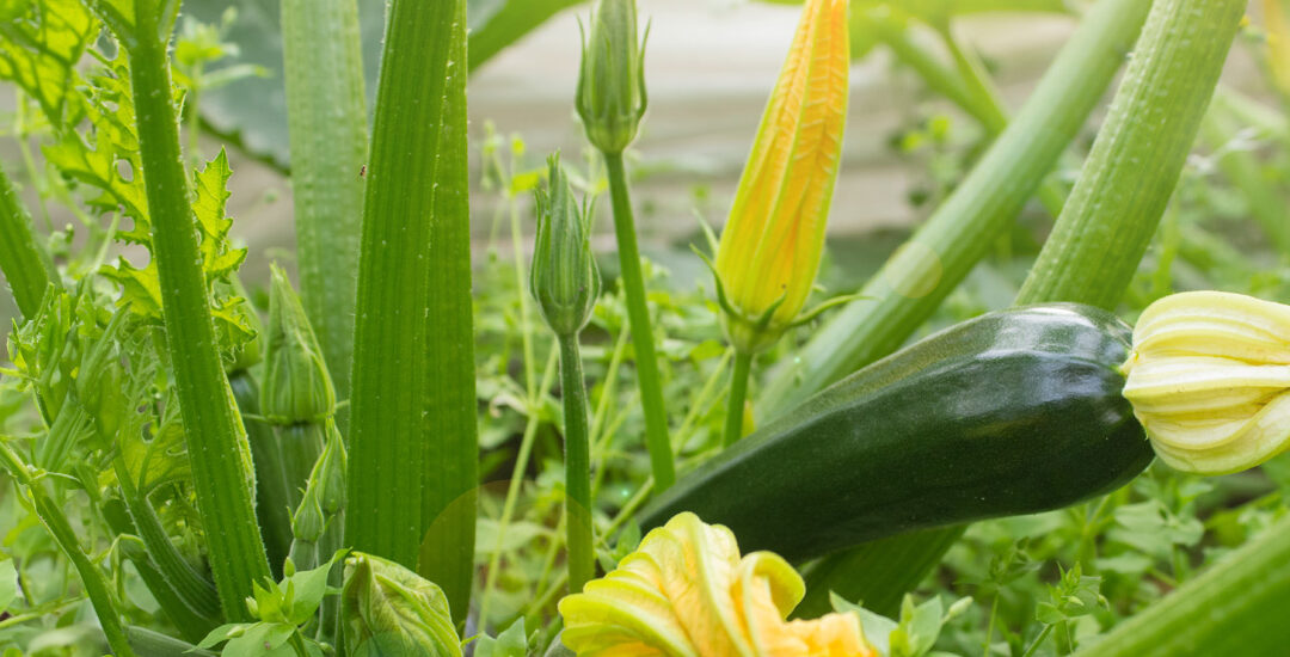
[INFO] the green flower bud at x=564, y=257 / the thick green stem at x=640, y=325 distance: 0.09 m
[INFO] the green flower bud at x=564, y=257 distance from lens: 0.52 m
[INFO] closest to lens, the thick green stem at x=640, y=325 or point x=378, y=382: point x=378, y=382
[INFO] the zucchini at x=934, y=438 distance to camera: 0.54 m
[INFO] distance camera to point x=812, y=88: 0.57 m
